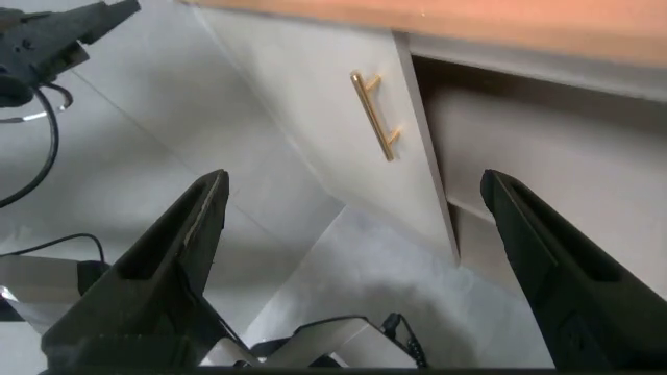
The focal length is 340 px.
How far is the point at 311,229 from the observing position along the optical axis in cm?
100.9

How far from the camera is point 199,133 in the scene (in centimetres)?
65.4

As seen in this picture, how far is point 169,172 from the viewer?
25.62 inches

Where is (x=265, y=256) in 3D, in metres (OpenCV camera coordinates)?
(-0.193, 0.198, 0.955)

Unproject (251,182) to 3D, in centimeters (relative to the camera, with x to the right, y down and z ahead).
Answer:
(-19.1, -0.9, 78.7)

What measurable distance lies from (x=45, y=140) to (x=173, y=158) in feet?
0.625

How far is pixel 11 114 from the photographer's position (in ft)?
1.566

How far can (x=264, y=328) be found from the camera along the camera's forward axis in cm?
111.4

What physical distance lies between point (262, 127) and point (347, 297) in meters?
0.578

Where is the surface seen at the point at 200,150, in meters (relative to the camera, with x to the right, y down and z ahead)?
(-0.264, -0.072, 0.671)

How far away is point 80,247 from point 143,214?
4.76 inches

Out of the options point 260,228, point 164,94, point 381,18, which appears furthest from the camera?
point 260,228

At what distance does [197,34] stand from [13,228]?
0.435 metres

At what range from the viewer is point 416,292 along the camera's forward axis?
0.927 metres

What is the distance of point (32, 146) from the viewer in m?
0.503

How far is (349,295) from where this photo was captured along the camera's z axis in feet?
3.345

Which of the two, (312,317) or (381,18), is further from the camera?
(312,317)

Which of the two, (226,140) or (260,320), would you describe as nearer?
(226,140)

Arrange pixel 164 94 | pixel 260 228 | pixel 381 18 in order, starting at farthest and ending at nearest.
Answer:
pixel 260 228
pixel 164 94
pixel 381 18

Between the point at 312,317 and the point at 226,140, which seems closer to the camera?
the point at 226,140

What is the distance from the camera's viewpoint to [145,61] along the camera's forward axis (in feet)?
1.783

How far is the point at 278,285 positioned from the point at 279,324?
140 mm

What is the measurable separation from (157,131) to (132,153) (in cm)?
5.7
